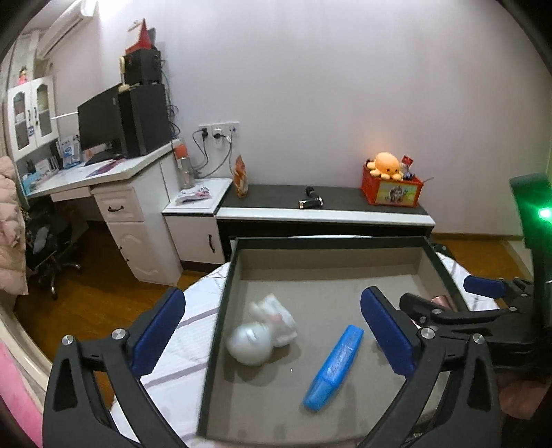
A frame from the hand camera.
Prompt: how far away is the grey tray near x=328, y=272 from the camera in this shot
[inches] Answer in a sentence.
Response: The depth of the grey tray near x=328, y=272 is 11.4 in.

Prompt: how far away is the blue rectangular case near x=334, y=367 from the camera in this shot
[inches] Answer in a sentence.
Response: The depth of the blue rectangular case near x=334, y=367 is 6.5 in.

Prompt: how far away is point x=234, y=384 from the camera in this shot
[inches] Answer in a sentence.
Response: The depth of point x=234, y=384 is 6.6 in.

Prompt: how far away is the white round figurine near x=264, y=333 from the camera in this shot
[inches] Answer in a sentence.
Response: The depth of the white round figurine near x=264, y=333 is 7.1 in.

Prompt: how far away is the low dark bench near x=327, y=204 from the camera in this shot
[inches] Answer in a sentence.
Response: The depth of the low dark bench near x=327, y=204 is 42.3 in.

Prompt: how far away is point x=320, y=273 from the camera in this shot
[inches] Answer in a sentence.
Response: The depth of point x=320, y=273 is 11.4 in.

